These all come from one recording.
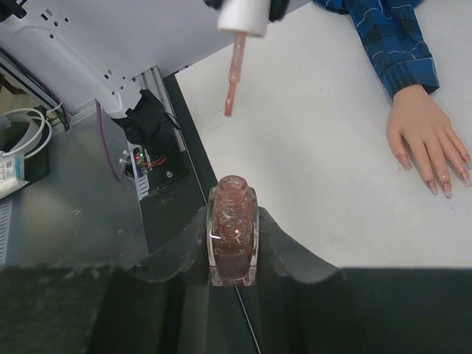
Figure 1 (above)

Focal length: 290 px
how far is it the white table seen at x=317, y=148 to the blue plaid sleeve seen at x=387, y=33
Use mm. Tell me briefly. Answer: Roughly 273 mm in a straight line.
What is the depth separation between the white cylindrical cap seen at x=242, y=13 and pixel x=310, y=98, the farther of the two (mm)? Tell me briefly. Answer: Around 501 mm, I think.
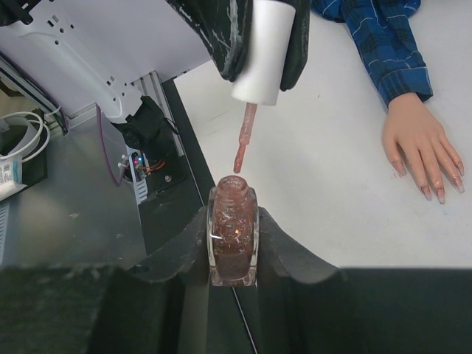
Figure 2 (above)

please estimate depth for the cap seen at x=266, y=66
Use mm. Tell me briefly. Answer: Depth: 86 mm.
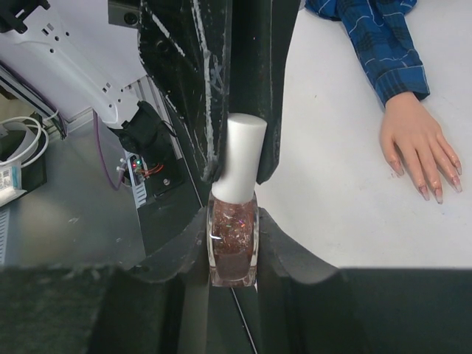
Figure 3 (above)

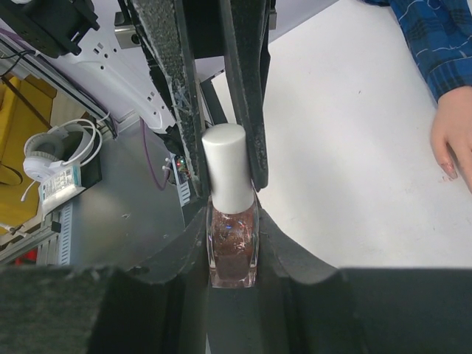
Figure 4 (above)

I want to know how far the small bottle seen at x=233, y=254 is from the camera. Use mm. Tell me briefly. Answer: The camera is 111 mm from the small bottle seen at x=233, y=254.
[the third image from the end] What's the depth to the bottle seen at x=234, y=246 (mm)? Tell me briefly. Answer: I'd estimate 110 mm.
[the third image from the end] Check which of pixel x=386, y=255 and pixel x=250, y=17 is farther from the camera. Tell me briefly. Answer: The more distant is pixel x=386, y=255.
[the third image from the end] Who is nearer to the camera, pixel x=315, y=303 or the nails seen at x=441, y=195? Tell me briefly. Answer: Pixel x=315, y=303.
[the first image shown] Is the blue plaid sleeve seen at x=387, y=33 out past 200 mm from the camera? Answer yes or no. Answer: Yes.
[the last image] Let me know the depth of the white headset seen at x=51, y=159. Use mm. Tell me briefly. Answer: Roughly 803 mm from the viewpoint.
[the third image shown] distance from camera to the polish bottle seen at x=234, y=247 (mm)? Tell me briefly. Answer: 106 mm from the camera.
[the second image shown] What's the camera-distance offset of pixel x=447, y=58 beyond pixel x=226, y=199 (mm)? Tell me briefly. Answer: Pixel x=447, y=58 is 429 mm farther back.
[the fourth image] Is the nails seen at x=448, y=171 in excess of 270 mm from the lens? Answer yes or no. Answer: Yes.
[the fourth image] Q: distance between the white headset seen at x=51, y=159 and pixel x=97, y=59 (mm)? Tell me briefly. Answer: I'd say 519 mm.
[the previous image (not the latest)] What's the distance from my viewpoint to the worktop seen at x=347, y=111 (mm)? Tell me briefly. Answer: Maybe 553 mm.
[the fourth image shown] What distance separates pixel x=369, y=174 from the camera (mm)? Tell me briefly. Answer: Looks like 484 mm.
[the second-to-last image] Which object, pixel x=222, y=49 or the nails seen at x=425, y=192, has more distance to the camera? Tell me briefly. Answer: The nails seen at x=425, y=192, by depth.
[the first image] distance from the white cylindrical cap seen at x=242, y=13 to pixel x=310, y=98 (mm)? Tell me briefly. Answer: 535 mm or so.
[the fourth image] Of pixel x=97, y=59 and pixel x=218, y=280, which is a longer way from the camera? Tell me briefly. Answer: It's pixel x=97, y=59.
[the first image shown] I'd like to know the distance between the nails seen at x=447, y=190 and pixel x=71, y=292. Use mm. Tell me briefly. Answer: About 496 mm.
